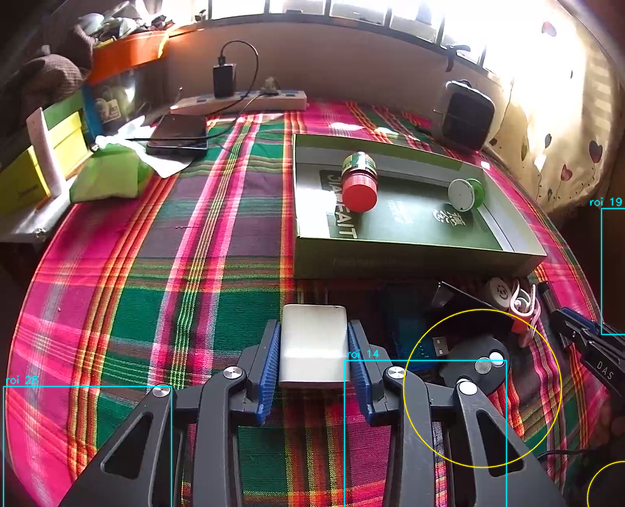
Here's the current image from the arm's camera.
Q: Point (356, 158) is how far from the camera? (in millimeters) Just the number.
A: 193
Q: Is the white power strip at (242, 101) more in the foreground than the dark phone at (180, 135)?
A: No.
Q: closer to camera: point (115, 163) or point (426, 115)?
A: point (115, 163)
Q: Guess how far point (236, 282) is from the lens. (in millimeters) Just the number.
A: 144
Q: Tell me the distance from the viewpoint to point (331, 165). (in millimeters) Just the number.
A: 234
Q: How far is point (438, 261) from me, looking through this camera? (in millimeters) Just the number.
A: 140
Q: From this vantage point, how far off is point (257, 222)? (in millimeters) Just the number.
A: 177
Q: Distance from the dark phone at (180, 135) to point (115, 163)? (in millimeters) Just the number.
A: 107
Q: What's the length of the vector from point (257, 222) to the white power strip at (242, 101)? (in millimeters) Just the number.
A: 313
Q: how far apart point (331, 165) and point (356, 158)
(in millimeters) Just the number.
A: 47
